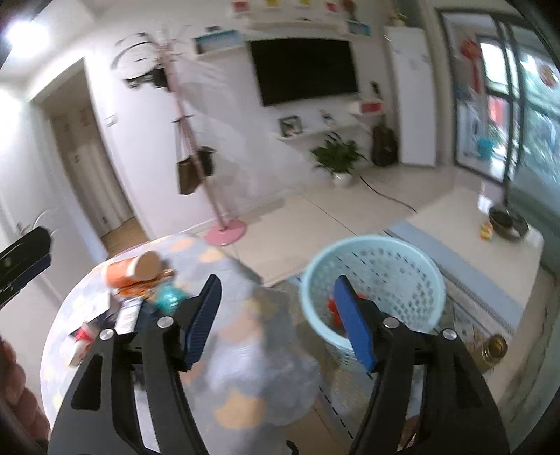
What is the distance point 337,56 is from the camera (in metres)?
1.523

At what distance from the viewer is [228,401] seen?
167mm

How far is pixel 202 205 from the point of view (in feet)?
5.928

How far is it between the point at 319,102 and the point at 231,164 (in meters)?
1.014

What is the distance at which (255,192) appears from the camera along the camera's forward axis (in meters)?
1.973

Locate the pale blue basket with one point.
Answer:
[413, 245]

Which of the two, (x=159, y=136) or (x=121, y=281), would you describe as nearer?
(x=121, y=281)

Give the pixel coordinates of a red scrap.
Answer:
(334, 309)

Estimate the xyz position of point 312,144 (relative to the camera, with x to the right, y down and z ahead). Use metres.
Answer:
(0.319, -0.802, 1.950)

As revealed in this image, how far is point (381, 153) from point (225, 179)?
1.749 metres

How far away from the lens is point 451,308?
461mm

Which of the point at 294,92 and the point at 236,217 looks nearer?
the point at 294,92

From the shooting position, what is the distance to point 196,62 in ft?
4.023

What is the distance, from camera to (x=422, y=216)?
0.848 metres

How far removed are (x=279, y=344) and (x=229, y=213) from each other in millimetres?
1816

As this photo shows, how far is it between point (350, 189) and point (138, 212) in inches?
78.19

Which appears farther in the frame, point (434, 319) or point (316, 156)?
point (316, 156)

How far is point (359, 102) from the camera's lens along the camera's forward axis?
5.828 feet

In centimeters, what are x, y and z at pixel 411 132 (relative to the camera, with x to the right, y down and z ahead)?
(150.3, -108.3, 193.9)
